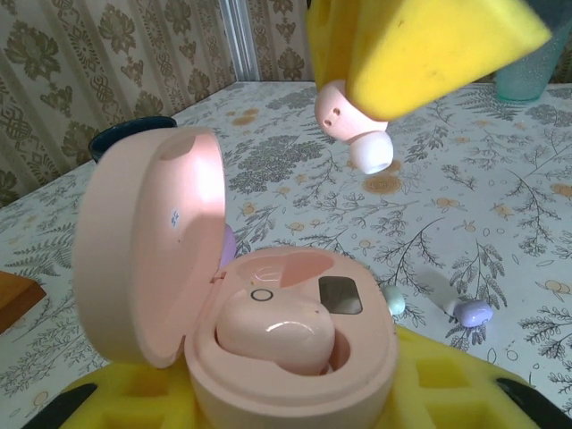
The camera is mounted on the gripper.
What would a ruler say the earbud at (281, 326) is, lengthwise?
2.0 cm

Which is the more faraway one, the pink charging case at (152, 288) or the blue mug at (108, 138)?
the blue mug

